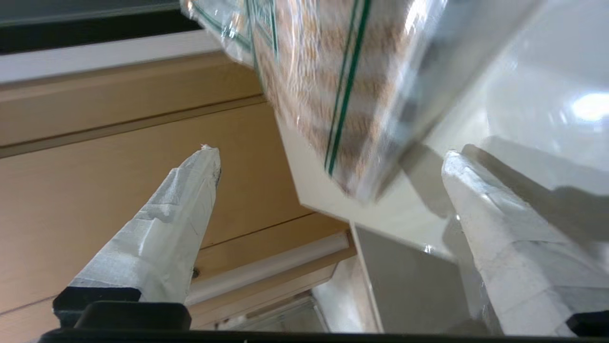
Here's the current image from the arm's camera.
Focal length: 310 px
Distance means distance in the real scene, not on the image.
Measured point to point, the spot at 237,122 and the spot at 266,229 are 0.60 m apart.
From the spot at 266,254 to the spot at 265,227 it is 0.15 m.
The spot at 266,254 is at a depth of 1.75 m.
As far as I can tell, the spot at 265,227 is 1.73 m from the camera.
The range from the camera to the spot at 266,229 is 1.72 m.
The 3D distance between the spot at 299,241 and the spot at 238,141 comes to 0.67 m.
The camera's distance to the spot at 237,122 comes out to 1.66 m.
